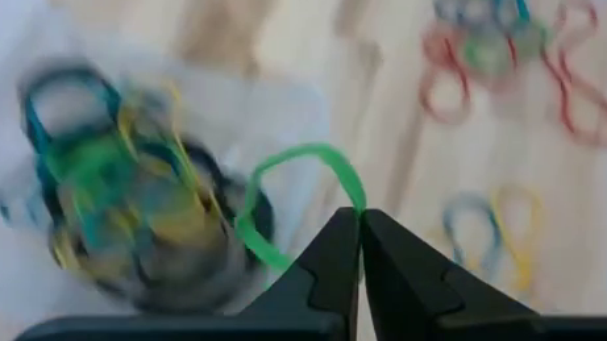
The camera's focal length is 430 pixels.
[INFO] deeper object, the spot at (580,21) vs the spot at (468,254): The spot at (580,21).
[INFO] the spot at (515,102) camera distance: 31.2 cm.
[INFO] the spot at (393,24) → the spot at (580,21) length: 16.3 cm.
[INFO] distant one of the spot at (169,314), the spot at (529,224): The spot at (529,224).
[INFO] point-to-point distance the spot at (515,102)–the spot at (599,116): 7.0 cm.
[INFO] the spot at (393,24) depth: 31.8 cm.
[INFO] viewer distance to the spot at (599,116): 31.5 cm.
